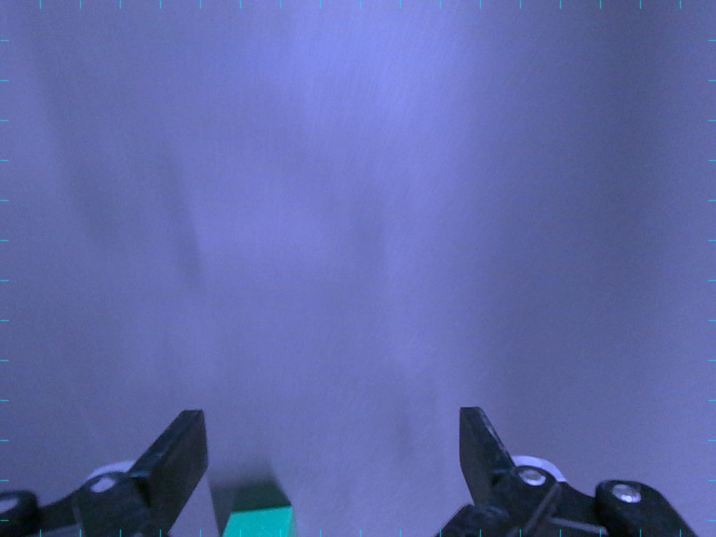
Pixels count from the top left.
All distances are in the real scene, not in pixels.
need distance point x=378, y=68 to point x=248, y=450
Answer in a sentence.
Taking depth into account, point x=378, y=68 and point x=248, y=450 are 21.6 centimeters apart.
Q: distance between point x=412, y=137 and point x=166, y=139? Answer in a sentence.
The distance separating point x=412, y=137 and point x=166, y=139 is roughly 12.3 centimeters.
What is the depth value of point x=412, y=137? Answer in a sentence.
Relative to the camera, point x=412, y=137 sits at a depth of 22.1 centimeters.
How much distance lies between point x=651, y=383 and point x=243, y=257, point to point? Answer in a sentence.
Measured point to point, point x=651, y=383 and point x=243, y=257 are 24.4 centimeters apart.
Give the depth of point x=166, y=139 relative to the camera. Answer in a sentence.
Point x=166, y=139 sits 21.4 centimeters from the camera.
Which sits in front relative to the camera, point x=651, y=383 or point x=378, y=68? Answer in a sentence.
Point x=651, y=383 and point x=378, y=68 differ in depth, and the closer of them is point x=378, y=68.
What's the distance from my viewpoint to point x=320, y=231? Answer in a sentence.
From the viewpoint of this photo, point x=320, y=231 is 22.6 centimeters away.
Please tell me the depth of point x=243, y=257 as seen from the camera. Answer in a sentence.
Relative to the camera, point x=243, y=257 sits at a depth of 22.6 centimeters.
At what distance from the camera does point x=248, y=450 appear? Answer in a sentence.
The camera sees point x=248, y=450 at a depth of 24.4 centimeters.
